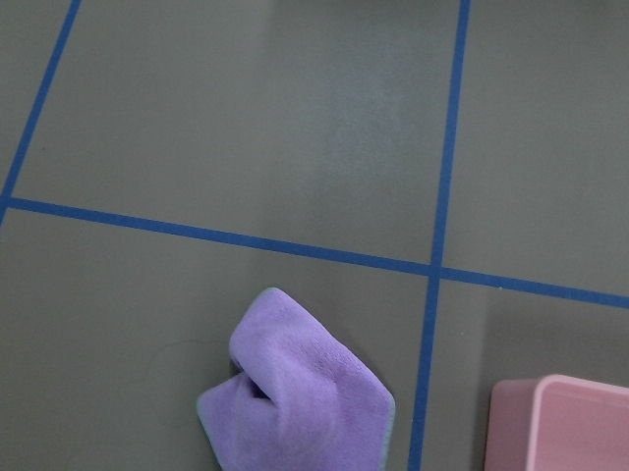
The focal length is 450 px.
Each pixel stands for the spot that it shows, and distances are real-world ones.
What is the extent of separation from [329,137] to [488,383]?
10.04 inches

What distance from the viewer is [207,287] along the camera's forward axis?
39.7 centimetres

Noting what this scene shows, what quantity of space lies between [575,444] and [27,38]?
629 millimetres

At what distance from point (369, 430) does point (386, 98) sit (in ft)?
0.974

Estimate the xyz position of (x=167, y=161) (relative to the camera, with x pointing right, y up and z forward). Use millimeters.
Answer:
(-139, 68, 426)

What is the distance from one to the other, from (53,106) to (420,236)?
37.3cm

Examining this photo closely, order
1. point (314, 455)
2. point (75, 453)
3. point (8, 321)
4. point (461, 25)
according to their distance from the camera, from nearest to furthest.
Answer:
point (314, 455) < point (75, 453) < point (8, 321) < point (461, 25)

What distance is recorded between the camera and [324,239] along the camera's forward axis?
15.91 inches

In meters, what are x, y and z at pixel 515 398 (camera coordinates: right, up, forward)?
(0.137, -0.113, 0.311)

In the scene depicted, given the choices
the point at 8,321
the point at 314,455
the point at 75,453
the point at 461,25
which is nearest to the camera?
the point at 314,455

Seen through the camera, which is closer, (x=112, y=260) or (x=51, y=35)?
(x=112, y=260)

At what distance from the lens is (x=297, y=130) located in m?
0.430

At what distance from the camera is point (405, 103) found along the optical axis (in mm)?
434

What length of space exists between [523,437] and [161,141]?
14.92 inches

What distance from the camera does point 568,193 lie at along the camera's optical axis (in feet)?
1.344

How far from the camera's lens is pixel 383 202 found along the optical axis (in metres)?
0.411

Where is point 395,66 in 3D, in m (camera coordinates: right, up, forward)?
(0.078, 0.164, 0.444)

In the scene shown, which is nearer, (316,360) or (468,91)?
(316,360)

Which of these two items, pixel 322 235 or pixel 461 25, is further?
pixel 461 25

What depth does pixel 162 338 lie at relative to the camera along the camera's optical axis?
388mm

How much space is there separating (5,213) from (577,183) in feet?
1.721

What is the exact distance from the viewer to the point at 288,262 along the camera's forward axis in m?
0.400

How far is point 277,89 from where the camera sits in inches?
17.35
